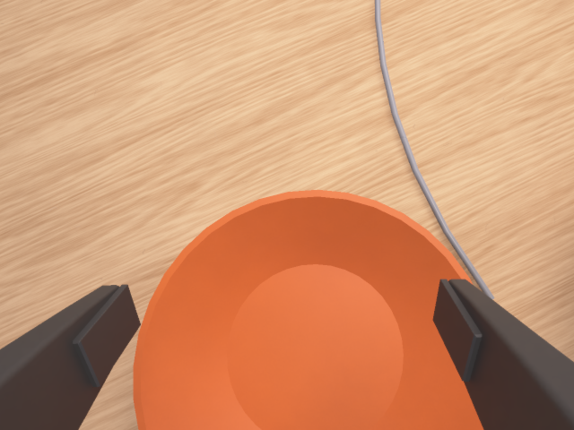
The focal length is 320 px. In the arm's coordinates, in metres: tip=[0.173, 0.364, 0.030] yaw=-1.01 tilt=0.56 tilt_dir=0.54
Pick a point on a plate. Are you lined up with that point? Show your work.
Plate: pixel (302, 323)
Spot straight below the gripper: (293, 287)
Offset right in the image ≈ 0.004 m
Offset up in the image ≈ -0.017 m
Image right, in the arm's axes = (cos(yaw), sin(yaw)) = (cos(-1.01), sin(-1.01)) = (0.532, -0.847)
Image up, in the arm's axes = (-sin(yaw), cos(yaw)) = (0.847, 0.532)
Move = offset right * image right + offset up * image up = 0.004 * (0.532, -0.847) + (-0.017) * (0.847, 0.532) = (-0.012, -0.012) m
Target = tip + move = (0.173, 0.364) + (-0.012, -0.012) = (0.161, 0.352) m
Distance to move = sqrt((-0.012)^2 + (-0.012)^2) = 0.017 m
Lined up (within 0.02 m)? 0.017 < 0.02, so yes
